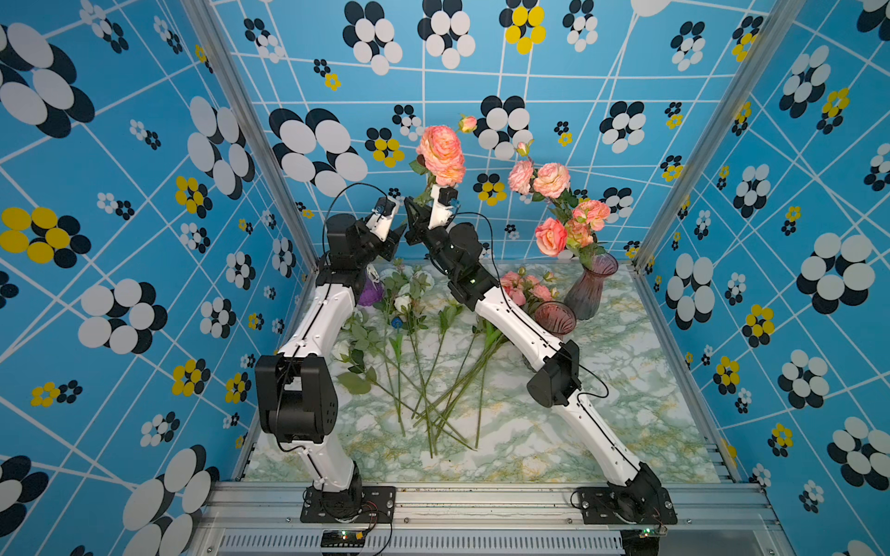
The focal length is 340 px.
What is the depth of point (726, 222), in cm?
87.5
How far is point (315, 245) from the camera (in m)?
1.223
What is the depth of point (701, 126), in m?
0.894
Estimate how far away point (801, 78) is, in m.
0.682
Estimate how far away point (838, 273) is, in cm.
61.8
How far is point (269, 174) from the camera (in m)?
0.957
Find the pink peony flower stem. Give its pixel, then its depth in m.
(547, 181), 0.749 m
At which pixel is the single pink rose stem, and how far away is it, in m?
(551, 236), 0.683 m
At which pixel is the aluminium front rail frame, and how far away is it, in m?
(258, 520), 0.748 m
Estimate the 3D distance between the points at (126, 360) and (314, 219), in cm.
65.9
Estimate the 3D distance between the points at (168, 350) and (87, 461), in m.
0.200
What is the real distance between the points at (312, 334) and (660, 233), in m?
1.118
